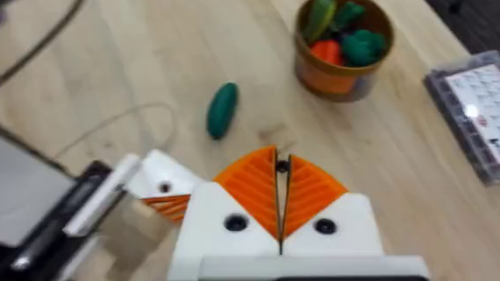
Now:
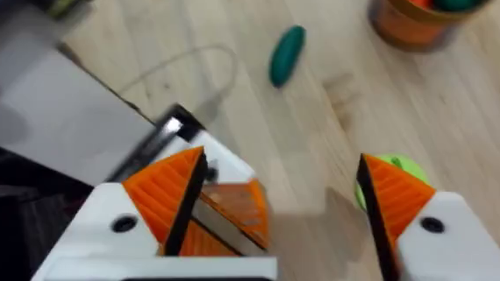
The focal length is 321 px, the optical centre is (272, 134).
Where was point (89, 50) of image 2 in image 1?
[27, 114]
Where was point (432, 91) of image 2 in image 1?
[358, 135]
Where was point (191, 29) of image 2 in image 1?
[132, 90]
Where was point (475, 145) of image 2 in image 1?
[400, 181]
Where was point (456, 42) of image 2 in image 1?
[374, 91]
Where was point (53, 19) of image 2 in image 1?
out of view
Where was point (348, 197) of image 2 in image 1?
hidden
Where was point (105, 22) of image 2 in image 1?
[45, 87]
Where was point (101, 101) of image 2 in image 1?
[12, 164]
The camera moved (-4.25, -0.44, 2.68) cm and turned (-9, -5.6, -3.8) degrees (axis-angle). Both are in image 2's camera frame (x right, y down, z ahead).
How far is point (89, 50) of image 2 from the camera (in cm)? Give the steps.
Same point in image 1: (27, 114)
Lens distortion: small
Without the rotation = (27, 114) rotated by (9, 5.6, 3.8) degrees = (71, 51)
Parallax in x = 71 - 89 = -18 px
Pixels from centre = 71 - 272 = -201 px
Depth = (focal length · move right - pixels from centre · move ahead) / parallax = (321 · (-4.25) - (-201) · 2.68) / (-18) = (-1364.25 - (-538.68)) / (-18) = -825.57 / (-18) = 45.9 cm
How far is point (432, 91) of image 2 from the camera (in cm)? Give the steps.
Same point in image 1: (358, 135)
Lens distortion: small
Without the rotation = (358, 135) rotated by (9, 5.6, 3.8) degrees = (395, 90)
Parallax in x = 395 - 432 = -37 px
Pixels from centre = 395 - 272 = 123 px
Depth = (focal length · move right - pixels from centre · move ahead) / parallax = (321 · (-4.25) - 123 · 2.68) / (-37) = (-1364.25 - 329.64) / (-37) = -1693.89 / (-37) = 45.8 cm
